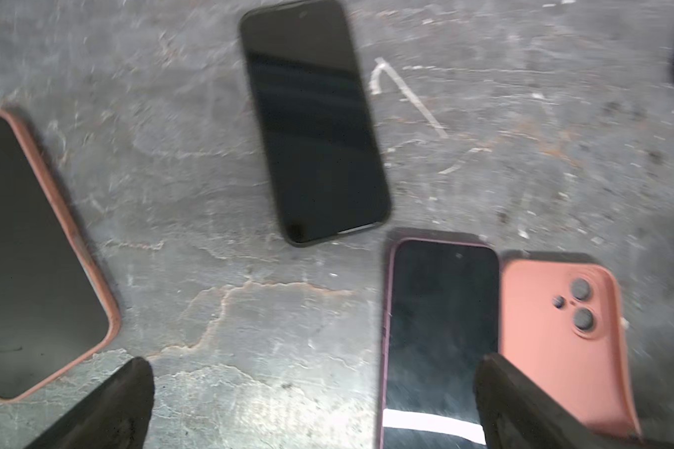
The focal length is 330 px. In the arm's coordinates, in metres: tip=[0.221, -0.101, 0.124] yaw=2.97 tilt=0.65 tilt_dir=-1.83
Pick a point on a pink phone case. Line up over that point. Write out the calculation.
Pink phone case: at (29, 146)
Going straight down, the gripper lands at: (299, 314)
Gap right in the picture: about -0.165 m
Gap up in the picture: about 0.096 m
Picture right, in the arm's axes = (cos(yaw), sin(yaw)) = (cos(2.97), sin(2.97)) = (-0.985, 0.171)
Picture up, in the arm's axes = (-sin(yaw), cos(yaw)) = (-0.171, -0.985)
Move = gap right * picture right + gap up * picture up = -0.165 * (-0.985, 0.171) + 0.096 * (-0.171, -0.985) = (0.146, -0.123) m
Goal = tip + move = (0.221, -0.101) + (0.146, -0.123) = (0.367, -0.224) m
Length of the move = sqrt(0.146^2 + (-0.123)^2) = 0.191 m
Already lined up (within 0.02 m)? 0.191 >= 0.02, so no
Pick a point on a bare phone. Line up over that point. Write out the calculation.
Bare phone: at (440, 324)
Going straight down, the gripper lands at: (299, 314)
Gap right in the picture: about 0.086 m
Gap up in the picture: about -0.006 m
Picture right, in the arm's axes = (cos(yaw), sin(yaw)) = (cos(2.97), sin(2.97)) = (-0.985, 0.171)
Picture up, in the arm's axes = (-sin(yaw), cos(yaw)) = (-0.171, -0.985)
Move = gap right * picture right + gap up * picture up = 0.086 * (-0.985, 0.171) + (-0.006) * (-0.171, -0.985) = (-0.084, 0.021) m
Goal = tip + move = (0.221, -0.101) + (-0.084, 0.021) = (0.137, -0.080) m
Length of the move = sqrt((-0.084)^2 + 0.021^2) = 0.087 m
Already lined up (within 0.02 m)? 0.087 >= 0.02, so no
